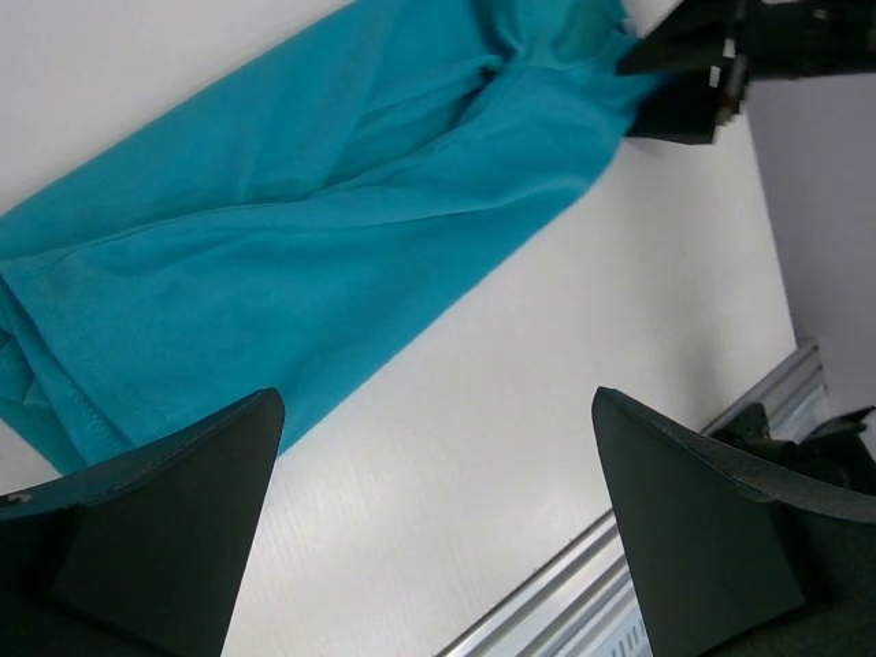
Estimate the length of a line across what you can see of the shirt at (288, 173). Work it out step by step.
Actual size ≈ 17.9 cm
Edges: (229, 77), (398, 351)
Apparent size = √((398 − 229)² + (351 − 77)²) = 322 px
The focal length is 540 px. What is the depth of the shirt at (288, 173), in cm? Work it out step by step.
Depth = focal length × actual size / apparent size = 540 × 17.9 / 322 = 30.0 cm
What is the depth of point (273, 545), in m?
0.30
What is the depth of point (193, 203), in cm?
27.7
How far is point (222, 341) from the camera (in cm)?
27.9
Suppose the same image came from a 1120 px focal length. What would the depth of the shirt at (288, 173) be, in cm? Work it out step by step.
Depth = focal length × actual size / apparent size = 1120 × 17.9 / 322 = 62.3 cm
